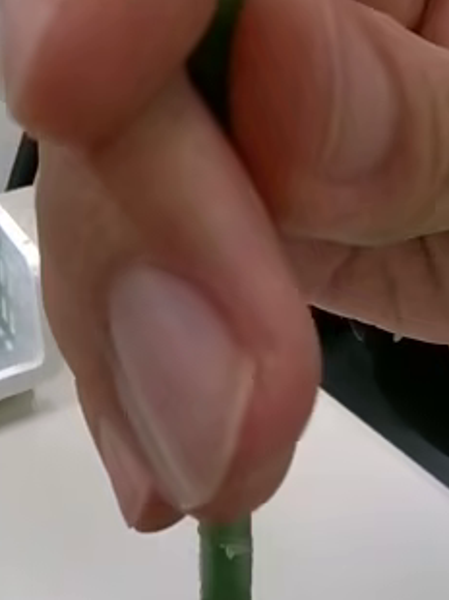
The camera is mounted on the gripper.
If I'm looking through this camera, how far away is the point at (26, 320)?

65.4 centimeters.

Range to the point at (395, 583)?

49.6 centimeters.

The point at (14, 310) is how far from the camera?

67.8 centimeters.

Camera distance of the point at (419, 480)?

57.0 centimeters.

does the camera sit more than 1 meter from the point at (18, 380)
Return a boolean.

False

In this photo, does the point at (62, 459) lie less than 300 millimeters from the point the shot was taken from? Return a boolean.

False

